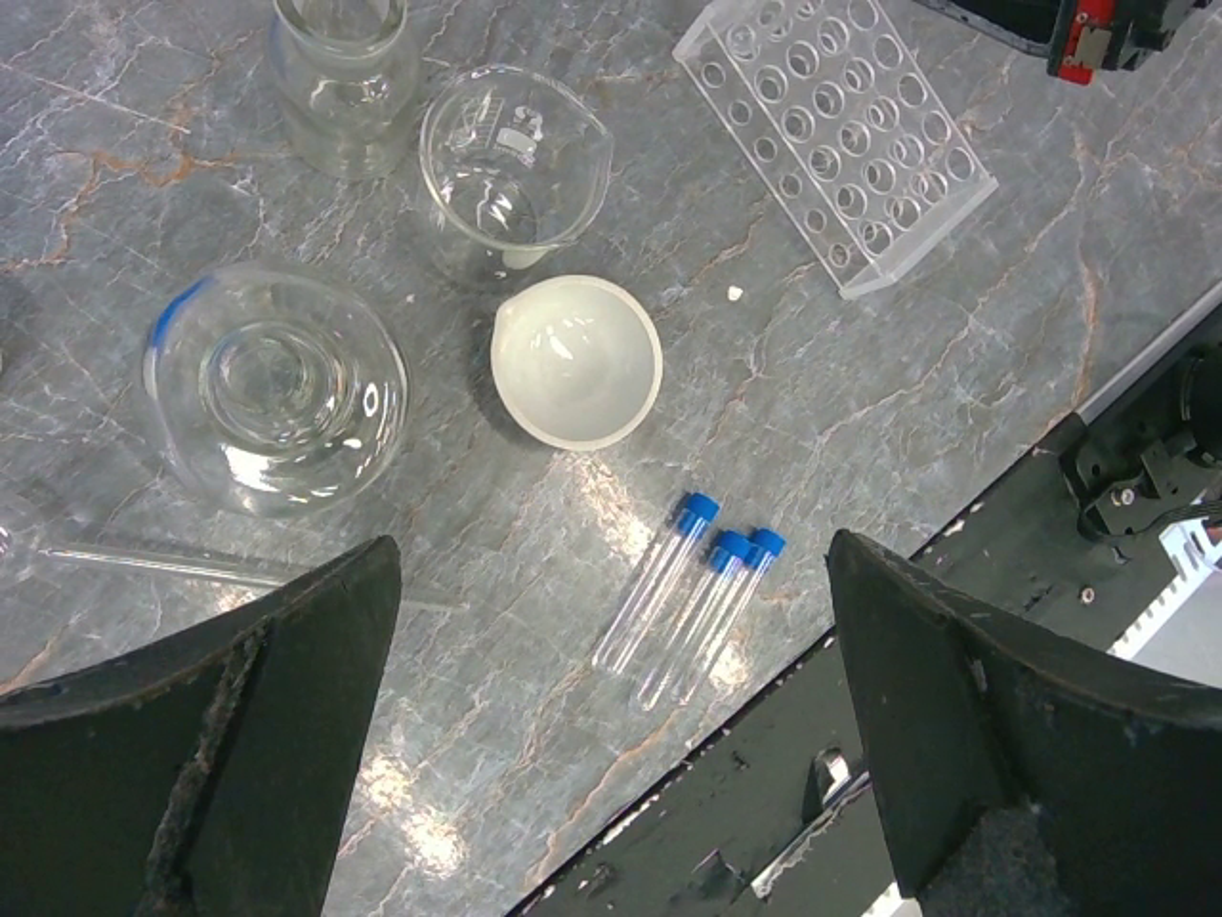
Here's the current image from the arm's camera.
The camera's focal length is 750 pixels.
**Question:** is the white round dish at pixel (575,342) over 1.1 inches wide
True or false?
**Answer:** true

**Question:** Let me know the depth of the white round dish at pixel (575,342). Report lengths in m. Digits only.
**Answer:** 0.286

